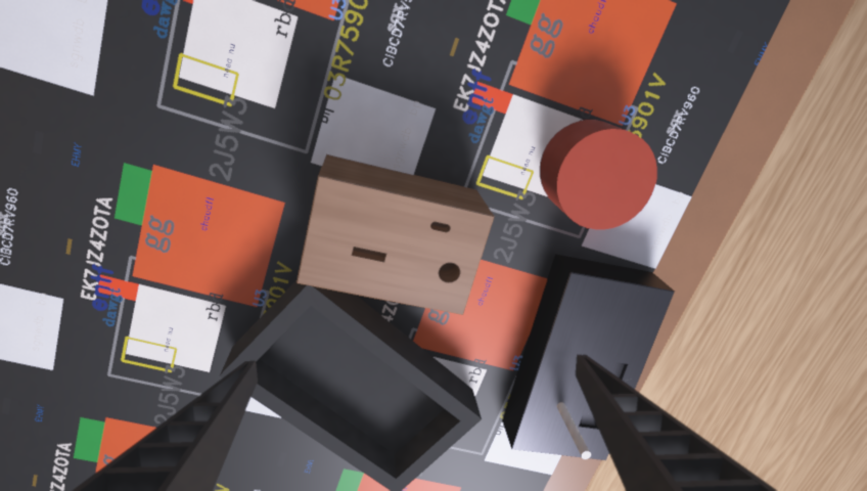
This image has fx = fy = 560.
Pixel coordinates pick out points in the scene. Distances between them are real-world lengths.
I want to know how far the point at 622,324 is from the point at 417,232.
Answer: 133 mm
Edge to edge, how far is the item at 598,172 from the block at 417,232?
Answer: 35 mm
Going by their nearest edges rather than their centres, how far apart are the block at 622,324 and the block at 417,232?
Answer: 55 mm
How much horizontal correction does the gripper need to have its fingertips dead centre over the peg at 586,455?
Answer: 141 mm
